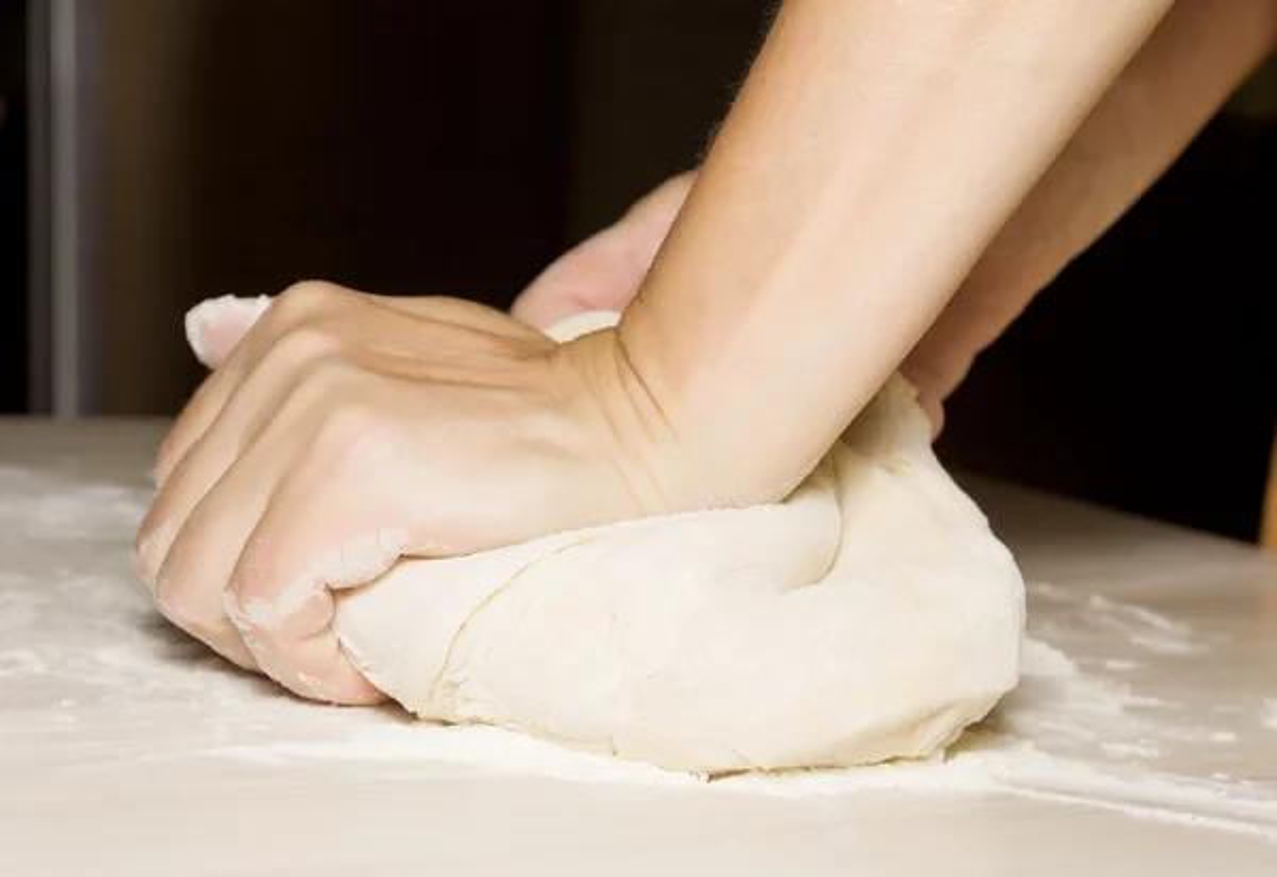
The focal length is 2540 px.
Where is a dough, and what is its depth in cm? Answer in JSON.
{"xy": [711, 616], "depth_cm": 67.0}
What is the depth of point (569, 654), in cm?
67.1
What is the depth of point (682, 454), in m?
0.681
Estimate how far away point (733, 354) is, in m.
0.671
